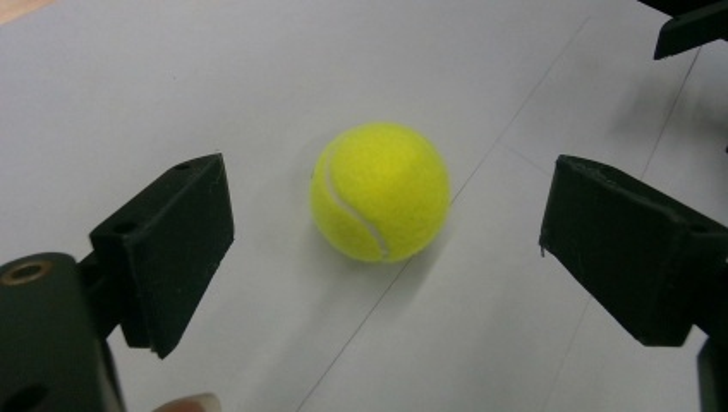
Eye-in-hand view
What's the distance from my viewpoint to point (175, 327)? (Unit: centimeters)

7.3

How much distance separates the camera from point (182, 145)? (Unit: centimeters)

21.6

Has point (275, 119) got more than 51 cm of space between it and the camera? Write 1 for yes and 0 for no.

0

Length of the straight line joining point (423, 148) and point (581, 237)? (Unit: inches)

3.5

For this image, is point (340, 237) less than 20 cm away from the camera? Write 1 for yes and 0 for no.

1

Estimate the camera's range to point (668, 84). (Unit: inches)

12.0

